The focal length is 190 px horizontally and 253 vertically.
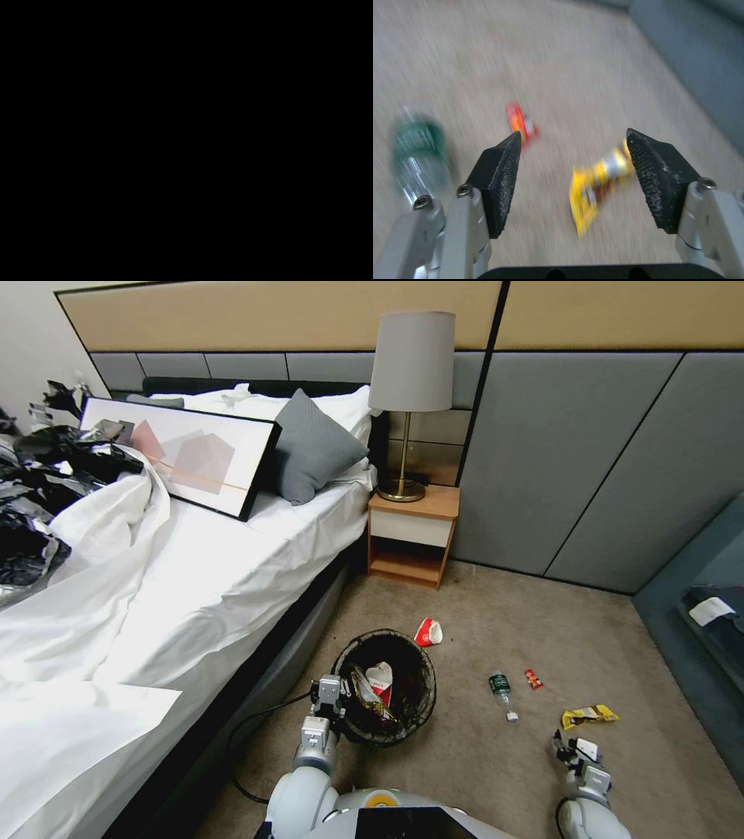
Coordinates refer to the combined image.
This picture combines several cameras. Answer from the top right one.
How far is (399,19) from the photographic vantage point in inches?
17.59

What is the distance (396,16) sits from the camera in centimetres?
44.8
